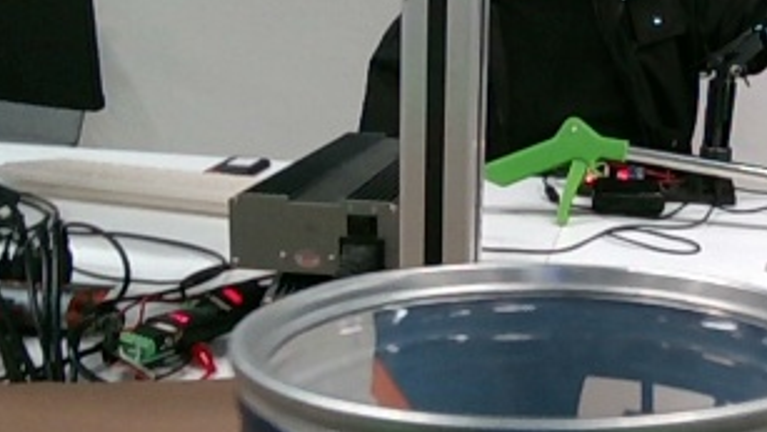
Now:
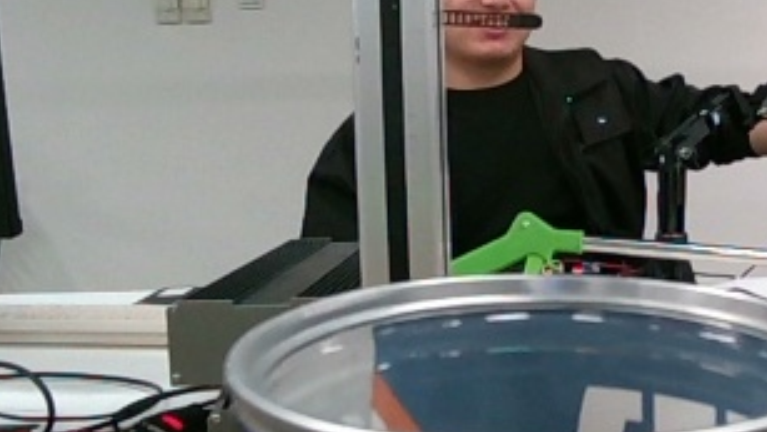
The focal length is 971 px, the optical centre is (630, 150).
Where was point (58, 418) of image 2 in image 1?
[133, 280]
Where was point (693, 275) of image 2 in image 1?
[733, 190]
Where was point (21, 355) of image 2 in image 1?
[103, 214]
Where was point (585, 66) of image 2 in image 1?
out of view
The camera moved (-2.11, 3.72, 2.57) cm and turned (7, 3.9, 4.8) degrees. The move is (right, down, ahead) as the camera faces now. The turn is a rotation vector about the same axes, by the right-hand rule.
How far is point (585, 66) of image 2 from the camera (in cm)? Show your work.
In image 1: out of view, so can't triangulate
Depth ~ 162.5 cm
